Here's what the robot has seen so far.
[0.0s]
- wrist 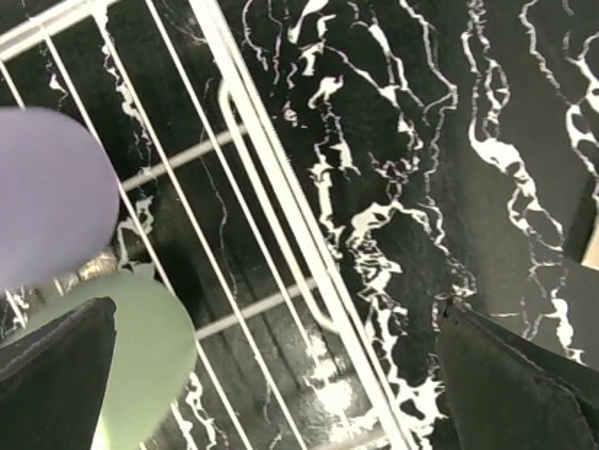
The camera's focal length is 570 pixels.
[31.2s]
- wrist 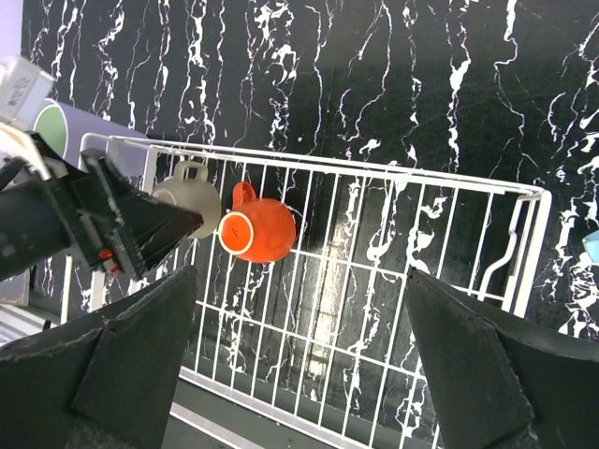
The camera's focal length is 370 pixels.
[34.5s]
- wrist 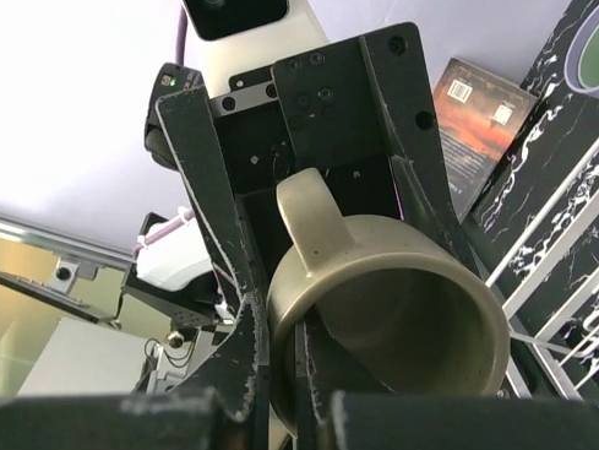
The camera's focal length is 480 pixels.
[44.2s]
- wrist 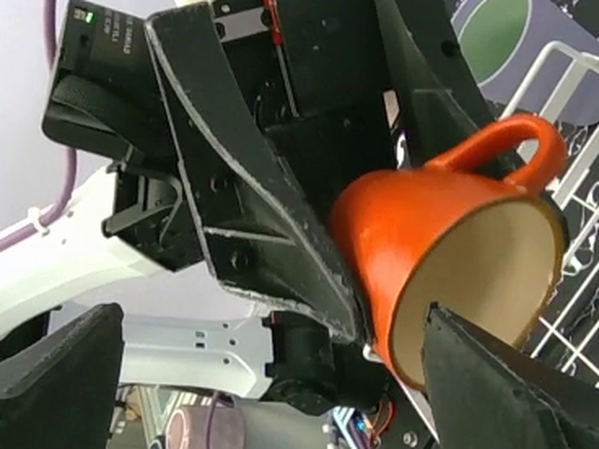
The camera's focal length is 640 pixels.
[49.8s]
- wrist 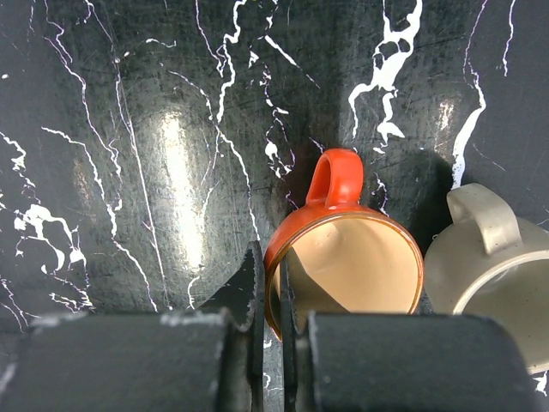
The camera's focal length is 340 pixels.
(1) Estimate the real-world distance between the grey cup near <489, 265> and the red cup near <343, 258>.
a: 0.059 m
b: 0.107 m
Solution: a: 0.059 m
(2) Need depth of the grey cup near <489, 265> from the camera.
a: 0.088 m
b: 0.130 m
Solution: b: 0.130 m
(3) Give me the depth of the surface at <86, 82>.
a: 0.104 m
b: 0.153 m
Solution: b: 0.153 m
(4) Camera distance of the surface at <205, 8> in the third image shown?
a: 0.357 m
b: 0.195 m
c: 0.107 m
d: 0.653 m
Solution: b: 0.195 m
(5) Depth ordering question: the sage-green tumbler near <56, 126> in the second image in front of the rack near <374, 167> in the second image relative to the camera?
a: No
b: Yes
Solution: a: No
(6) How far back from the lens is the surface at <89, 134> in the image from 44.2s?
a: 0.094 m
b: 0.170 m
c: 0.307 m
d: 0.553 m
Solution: c: 0.307 m
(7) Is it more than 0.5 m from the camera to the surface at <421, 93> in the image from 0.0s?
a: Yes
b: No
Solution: b: No
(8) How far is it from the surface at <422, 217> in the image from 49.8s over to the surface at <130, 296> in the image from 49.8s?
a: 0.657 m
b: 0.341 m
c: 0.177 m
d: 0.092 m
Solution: c: 0.177 m
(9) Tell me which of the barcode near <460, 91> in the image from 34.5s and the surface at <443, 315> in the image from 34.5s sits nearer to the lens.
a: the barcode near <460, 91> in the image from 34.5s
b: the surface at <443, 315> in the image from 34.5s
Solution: b: the surface at <443, 315> in the image from 34.5s
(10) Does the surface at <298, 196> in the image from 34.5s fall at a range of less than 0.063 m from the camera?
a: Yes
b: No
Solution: b: No
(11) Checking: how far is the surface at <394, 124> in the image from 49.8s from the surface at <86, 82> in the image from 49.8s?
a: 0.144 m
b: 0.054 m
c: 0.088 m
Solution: a: 0.144 m
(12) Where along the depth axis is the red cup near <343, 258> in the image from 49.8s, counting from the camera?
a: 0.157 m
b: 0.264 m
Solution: a: 0.157 m
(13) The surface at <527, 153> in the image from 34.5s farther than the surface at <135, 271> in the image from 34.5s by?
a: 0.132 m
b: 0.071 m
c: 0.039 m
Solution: a: 0.132 m
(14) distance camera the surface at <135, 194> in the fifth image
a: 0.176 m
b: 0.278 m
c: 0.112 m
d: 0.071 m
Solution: a: 0.176 m
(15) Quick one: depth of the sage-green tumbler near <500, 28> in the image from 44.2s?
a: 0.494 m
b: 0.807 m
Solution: a: 0.494 m
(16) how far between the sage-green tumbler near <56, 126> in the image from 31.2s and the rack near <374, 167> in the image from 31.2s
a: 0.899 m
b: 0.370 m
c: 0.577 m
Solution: b: 0.370 m
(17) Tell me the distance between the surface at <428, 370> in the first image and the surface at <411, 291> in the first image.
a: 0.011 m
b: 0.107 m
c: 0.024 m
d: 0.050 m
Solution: d: 0.050 m
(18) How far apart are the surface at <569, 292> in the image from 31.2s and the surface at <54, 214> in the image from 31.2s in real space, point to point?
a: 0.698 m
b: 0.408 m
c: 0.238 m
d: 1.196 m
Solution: b: 0.408 m
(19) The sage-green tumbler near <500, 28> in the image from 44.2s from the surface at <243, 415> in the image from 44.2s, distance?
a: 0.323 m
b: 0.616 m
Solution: b: 0.616 m
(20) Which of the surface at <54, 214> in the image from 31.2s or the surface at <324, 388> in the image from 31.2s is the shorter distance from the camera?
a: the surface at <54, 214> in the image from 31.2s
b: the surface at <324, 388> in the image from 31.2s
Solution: a: the surface at <54, 214> in the image from 31.2s
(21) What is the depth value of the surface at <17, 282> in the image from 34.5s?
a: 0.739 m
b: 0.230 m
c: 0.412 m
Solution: a: 0.739 m
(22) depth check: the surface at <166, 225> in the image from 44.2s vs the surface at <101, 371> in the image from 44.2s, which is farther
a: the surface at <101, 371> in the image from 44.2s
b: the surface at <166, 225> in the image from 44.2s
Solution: b: the surface at <166, 225> in the image from 44.2s
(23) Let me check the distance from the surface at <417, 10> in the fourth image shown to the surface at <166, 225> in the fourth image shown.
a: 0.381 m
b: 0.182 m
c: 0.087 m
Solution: b: 0.182 m
